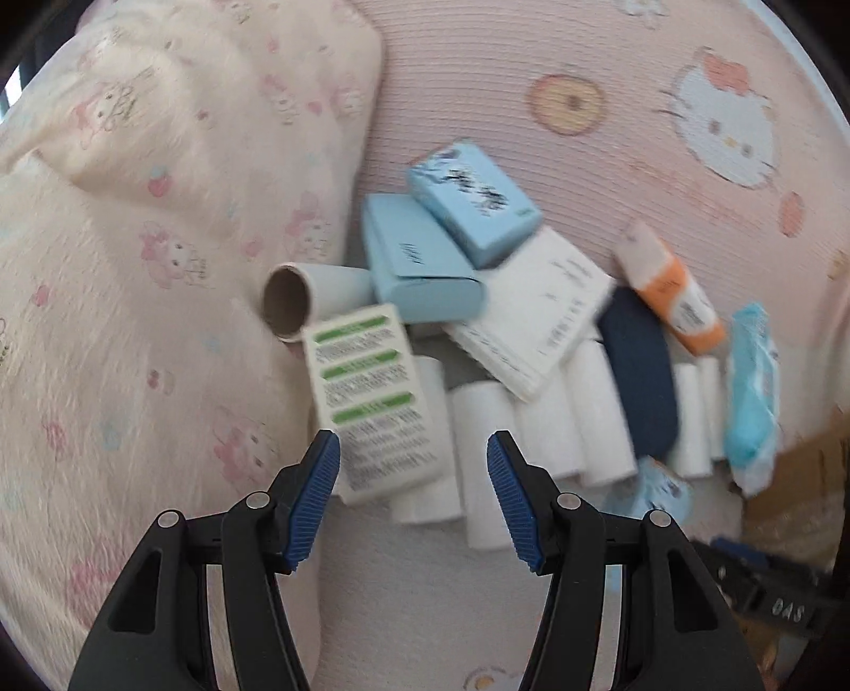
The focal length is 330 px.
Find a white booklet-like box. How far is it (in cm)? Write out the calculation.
Position in the image: (542, 308)
Opposite edges: (486, 271), (575, 347)
Size in the image = sqrt((575 - 486)**2 + (347 - 271)**2) = 117 px
Actual size ~ 7.7 cm
Distance = focal length * actual size / size in the image = 330 * 7.7 / 117 = 21.7 cm
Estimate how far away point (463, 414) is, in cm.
18.8
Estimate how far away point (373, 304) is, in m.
0.187
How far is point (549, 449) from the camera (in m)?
0.179
